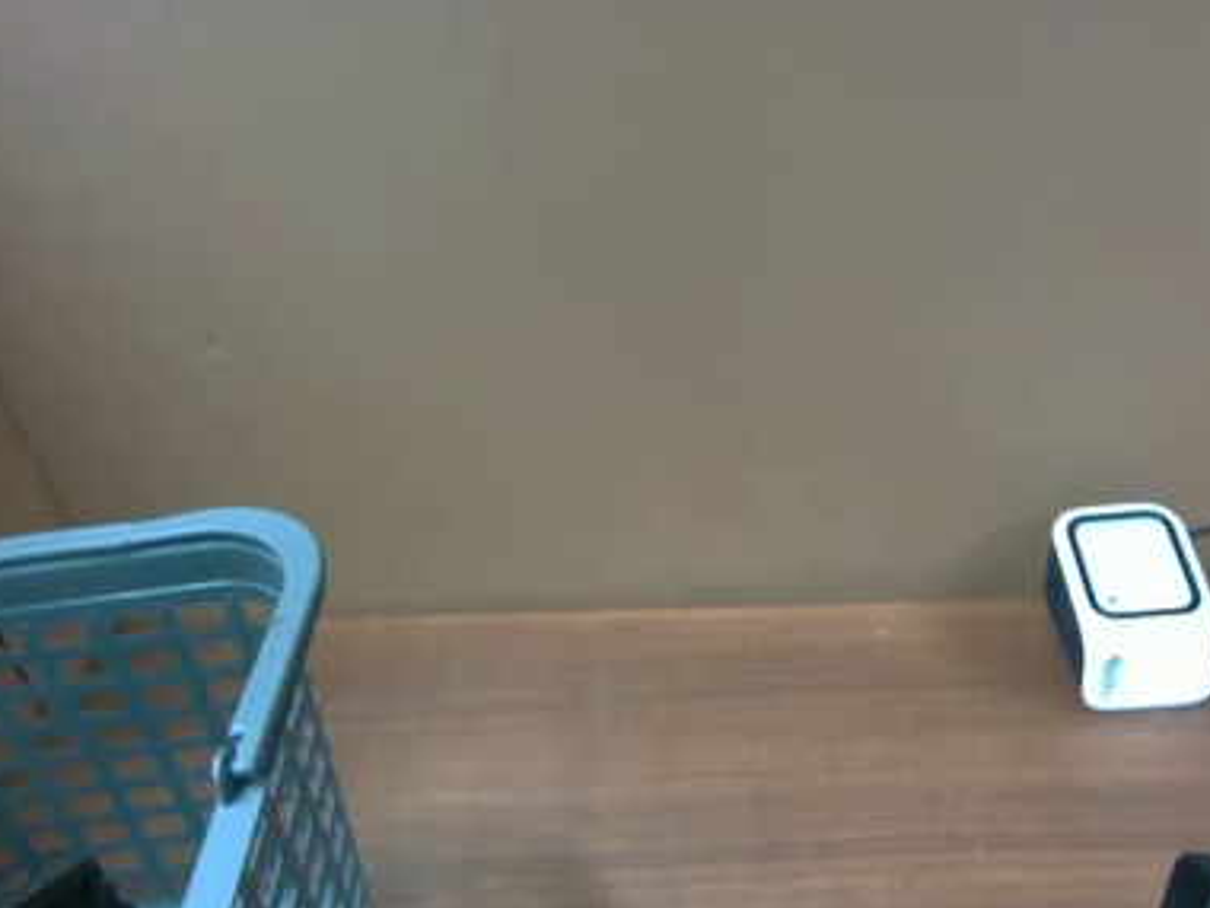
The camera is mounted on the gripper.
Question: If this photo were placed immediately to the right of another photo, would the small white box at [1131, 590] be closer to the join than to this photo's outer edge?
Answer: No.

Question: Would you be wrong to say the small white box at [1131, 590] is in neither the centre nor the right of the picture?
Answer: Yes.

